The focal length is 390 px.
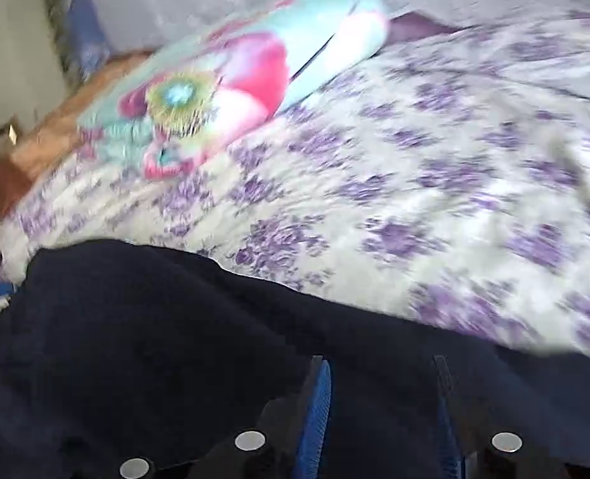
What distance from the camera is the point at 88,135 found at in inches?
24.00

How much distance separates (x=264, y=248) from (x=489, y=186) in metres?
0.188

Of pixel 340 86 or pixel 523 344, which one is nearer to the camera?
pixel 523 344

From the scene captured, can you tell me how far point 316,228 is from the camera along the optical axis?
0.309m

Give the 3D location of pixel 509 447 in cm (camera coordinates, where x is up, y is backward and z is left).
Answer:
(-4.3, -6.4, -4.3)

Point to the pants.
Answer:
(155,357)

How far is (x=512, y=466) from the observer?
0.194 feet

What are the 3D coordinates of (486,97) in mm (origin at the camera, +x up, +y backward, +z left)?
(162, -374, -202)

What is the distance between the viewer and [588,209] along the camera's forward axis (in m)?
0.234

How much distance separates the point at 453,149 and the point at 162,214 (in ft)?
0.954

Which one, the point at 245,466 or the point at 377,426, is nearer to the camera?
the point at 245,466

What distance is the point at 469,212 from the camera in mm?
270

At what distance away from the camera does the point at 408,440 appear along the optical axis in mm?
151

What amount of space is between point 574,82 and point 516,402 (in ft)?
1.130

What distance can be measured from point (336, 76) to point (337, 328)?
434mm

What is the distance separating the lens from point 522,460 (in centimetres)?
5.9

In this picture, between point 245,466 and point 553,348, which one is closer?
point 245,466

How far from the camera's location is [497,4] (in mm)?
423
